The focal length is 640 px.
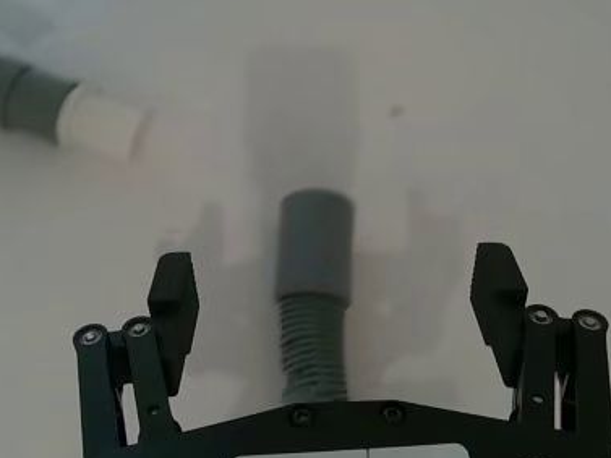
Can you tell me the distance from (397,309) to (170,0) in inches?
7.45

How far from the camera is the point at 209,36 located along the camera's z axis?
1.021 feet

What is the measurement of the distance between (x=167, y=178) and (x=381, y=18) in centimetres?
13.6

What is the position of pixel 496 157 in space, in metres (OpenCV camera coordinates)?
(0.090, -0.034, 0.300)

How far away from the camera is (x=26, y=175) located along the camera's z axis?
11.06 inches

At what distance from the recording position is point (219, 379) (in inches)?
10.13

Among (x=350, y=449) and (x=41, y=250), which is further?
(x=41, y=250)

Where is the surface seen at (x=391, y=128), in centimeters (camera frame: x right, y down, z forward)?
(4.0, -4.7, 29.8)

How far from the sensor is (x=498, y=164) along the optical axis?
0.299m

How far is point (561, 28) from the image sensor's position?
33.3cm

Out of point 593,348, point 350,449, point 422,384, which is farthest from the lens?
point 422,384

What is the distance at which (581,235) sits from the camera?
0.953 ft

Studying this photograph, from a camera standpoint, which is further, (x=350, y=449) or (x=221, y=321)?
(x=221, y=321)

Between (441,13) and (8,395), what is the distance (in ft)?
0.876

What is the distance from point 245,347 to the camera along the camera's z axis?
262 mm

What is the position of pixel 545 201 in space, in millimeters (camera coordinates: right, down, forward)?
(111, -13, 295)

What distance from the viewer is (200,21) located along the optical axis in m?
0.314

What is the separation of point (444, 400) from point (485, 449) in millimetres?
152

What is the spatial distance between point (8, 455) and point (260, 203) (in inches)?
5.43

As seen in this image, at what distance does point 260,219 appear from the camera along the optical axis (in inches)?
11.01

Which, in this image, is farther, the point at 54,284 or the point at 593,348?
the point at 54,284

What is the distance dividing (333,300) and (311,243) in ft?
0.082

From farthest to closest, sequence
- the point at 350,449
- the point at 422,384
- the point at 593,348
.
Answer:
the point at 422,384 → the point at 593,348 → the point at 350,449
